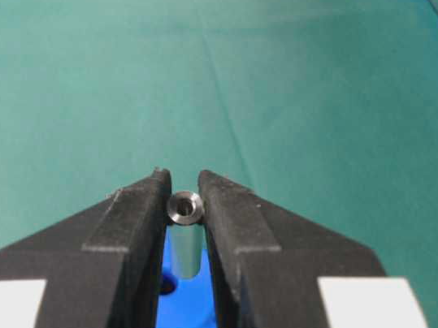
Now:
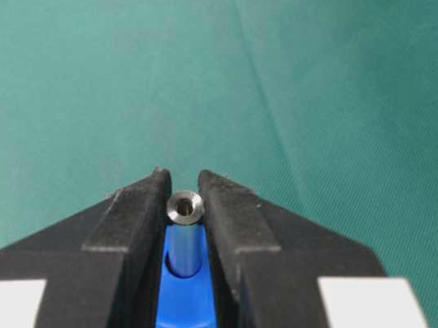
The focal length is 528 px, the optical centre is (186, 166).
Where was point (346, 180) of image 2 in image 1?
[306, 213]
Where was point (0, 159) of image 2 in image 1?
[8, 198]
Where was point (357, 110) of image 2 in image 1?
[317, 152]
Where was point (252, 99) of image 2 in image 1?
[225, 144]
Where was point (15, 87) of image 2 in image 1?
[21, 136]
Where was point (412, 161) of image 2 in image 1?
[363, 195]
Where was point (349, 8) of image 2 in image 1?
[311, 63]
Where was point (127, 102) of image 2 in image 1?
[117, 148]
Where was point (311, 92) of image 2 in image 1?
[277, 137]
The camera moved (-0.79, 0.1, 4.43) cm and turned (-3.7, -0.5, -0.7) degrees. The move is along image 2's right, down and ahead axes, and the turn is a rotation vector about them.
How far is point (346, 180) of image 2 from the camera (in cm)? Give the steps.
In image 1: (306, 213)
Lens distortion: small
With the camera's turn undone = (306, 213) rotated by (3.7, 0.5, 0.7) degrees = (310, 180)
Shift in x = 310 − 346 = -36 px
Pixels from centre = 310 − 186 = 124 px
Depth = (focal length × move right − pixels from centre × move ahead) / shift = (528 × (-0.79) − 124 × 4.43) / (-36) = (-417.12 − 549.32) / (-36) = -966.44 / (-36) = 26.8 cm
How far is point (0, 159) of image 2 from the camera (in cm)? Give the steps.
In image 1: (8, 198)
Lens distortion: small
With the camera's turn undone = (8, 198) rotated by (3.7, 0.5, 0.7) degrees = (13, 162)
Shift in x = 13 − 0 = 13 px
Pixels from centre = 13 − 186 = -173 px
Depth = (focal length × move right − pixels from centre × move ahead) / shift = (528 × (-0.79) − (-173) × 4.43) / 13 = (-417.12 − (-766.39)) / 13 = 349.27 / 13 = 26.9 cm
